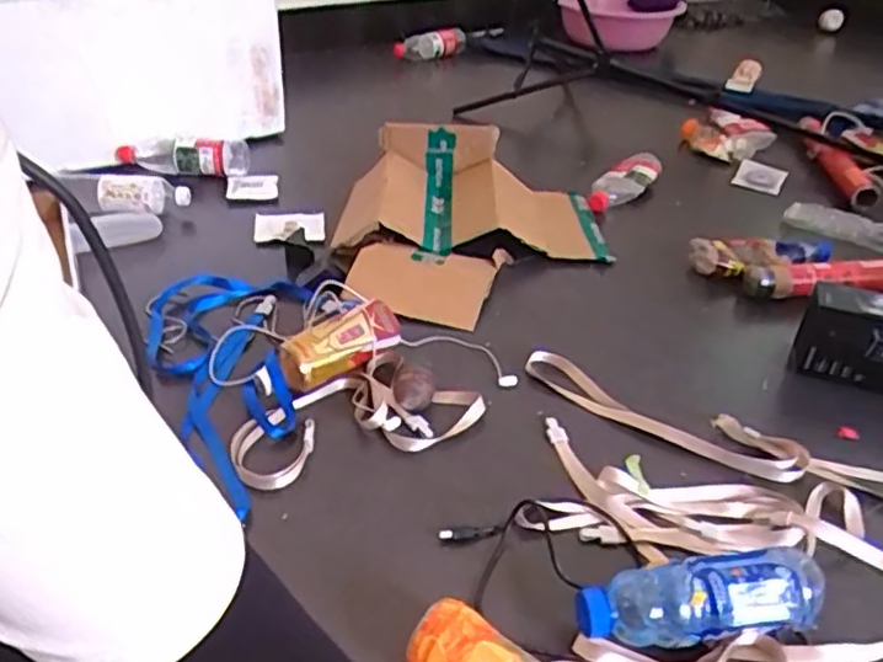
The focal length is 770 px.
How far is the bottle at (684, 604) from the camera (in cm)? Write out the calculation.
Opposite edges: (576, 618), (825, 583)
Actual size ≈ 21.4 cm
Apparent size = sqrt((825 - 576)^2 + (618 - 583)^2) = 251 px
Depth = focal length * actual size / apparent size = 770 * 21.4 / 251 = 65.6 cm
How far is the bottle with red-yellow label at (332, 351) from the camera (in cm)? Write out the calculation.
Opposite edges: (282, 371), (396, 317)
Actual size ≈ 15.2 cm
Apparent size = sqrt((396 - 282)^2 + (371 - 317)^2) = 126 px
Depth = focal length * actual size / apparent size = 770 * 15.2 / 126 = 92.9 cm
